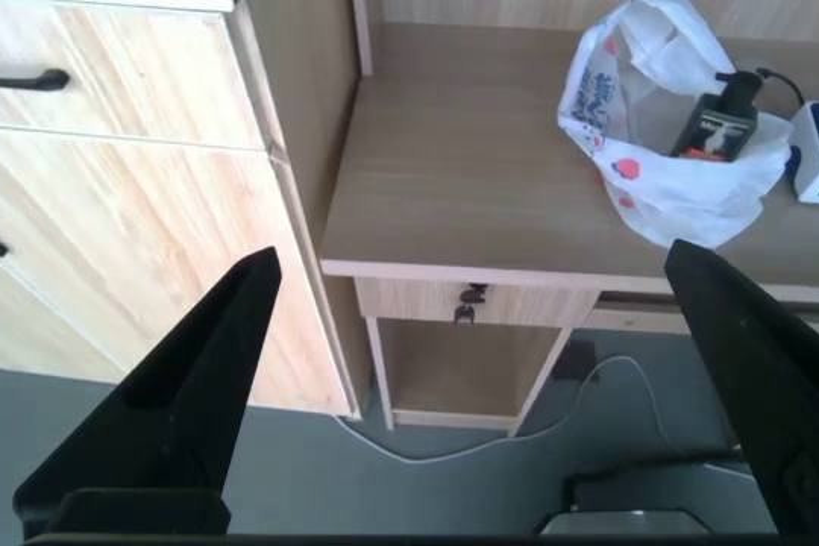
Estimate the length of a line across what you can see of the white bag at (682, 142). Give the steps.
True size ≈ 26.8 cm
Edges: (590, 31), (749, 223)
Size in the image = √((749 − 590)² + (223 − 31)²) = 249 px
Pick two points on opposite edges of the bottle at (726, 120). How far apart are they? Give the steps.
True size ≈ 6.6 cm
Edges: (696, 104), (751, 134)
Size in the image = √((751 − 696)² + (134 − 104)²) = 63 px
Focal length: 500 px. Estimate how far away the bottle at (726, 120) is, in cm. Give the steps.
Depth = focal length × true size ÷ size in the image = 500 × 6.6 ÷ 63 = 52.4 cm
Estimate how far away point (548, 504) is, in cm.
107.7
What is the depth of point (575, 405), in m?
1.189
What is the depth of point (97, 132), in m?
0.474
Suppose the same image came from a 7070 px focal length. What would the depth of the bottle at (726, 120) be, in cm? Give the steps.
Depth = focal length × true size ÷ size in the image = 7070 × 6.6 ÷ 63 = 740.7 cm
